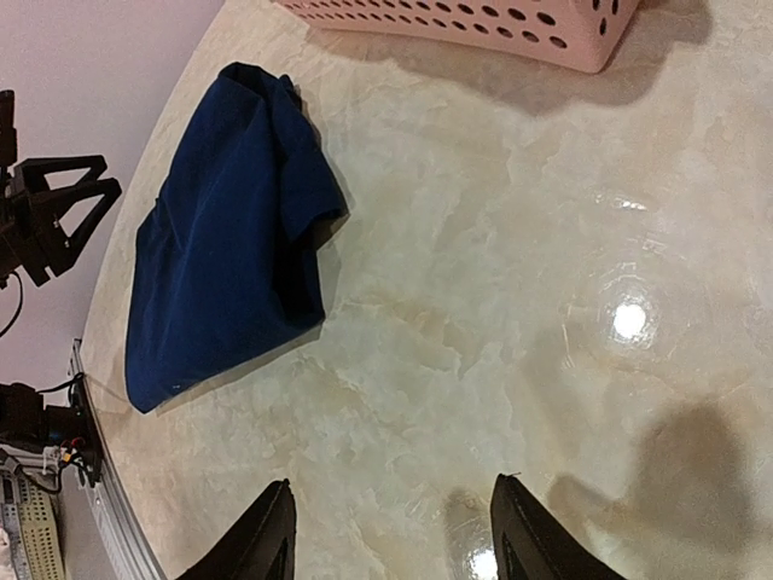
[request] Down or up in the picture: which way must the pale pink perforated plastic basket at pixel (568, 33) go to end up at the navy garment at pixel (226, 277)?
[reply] down
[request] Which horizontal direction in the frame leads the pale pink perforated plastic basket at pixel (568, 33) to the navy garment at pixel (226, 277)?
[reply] left
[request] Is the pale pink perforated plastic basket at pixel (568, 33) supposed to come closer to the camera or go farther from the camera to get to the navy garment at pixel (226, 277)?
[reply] farther
